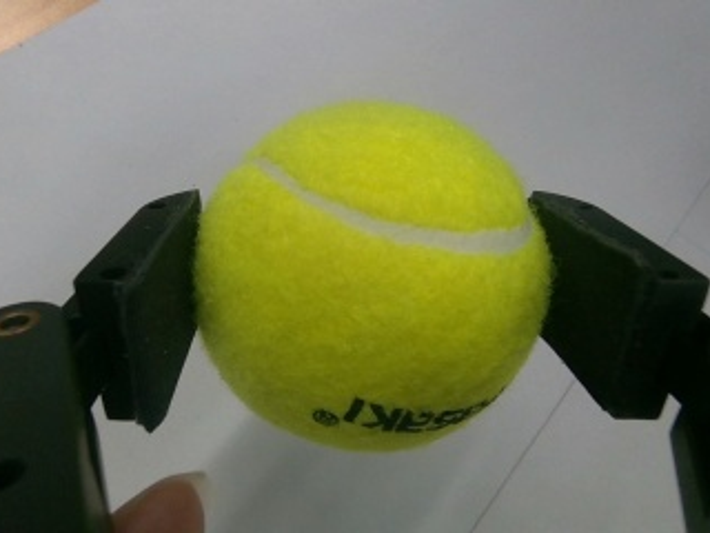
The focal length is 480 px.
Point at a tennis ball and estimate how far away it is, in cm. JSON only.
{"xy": [373, 260], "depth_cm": 7.8}
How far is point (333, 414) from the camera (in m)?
0.09
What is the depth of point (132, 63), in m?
0.24
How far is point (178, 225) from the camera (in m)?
0.09
